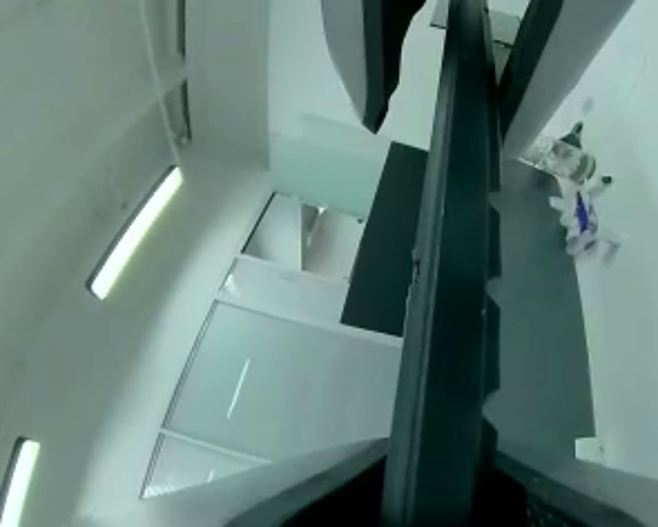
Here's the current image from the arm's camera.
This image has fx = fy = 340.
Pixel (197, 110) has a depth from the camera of 12 ft.
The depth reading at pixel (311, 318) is 10 ft.
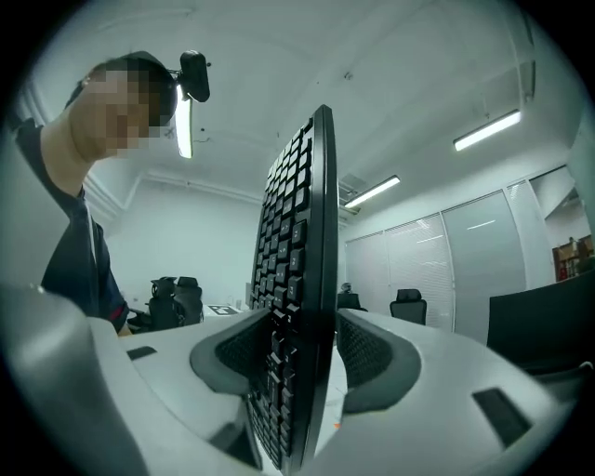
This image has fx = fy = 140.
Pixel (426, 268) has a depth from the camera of 6 ft.
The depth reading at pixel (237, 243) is 8 ft.
